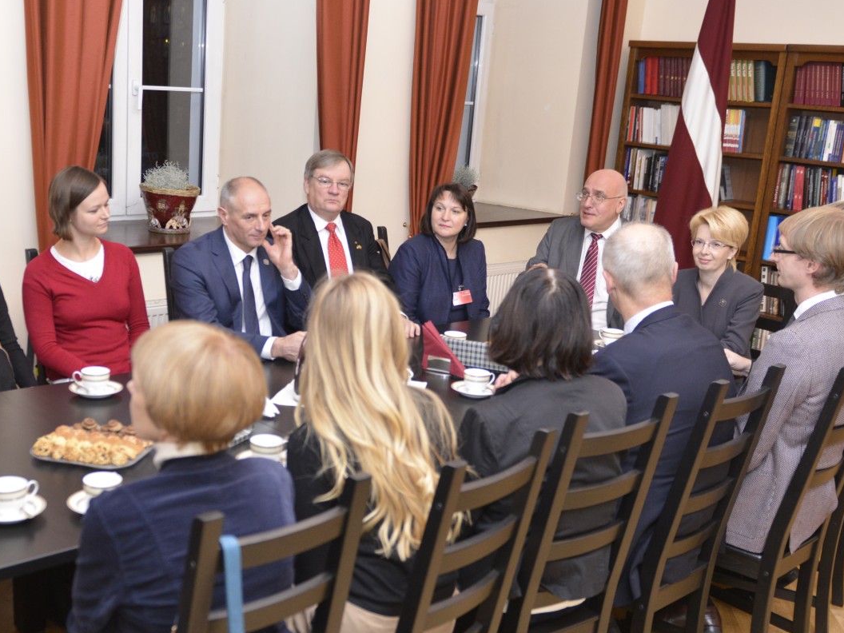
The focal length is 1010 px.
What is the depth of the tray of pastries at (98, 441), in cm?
228.5
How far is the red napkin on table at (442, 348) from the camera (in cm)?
326.6
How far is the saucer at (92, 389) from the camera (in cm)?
278.7
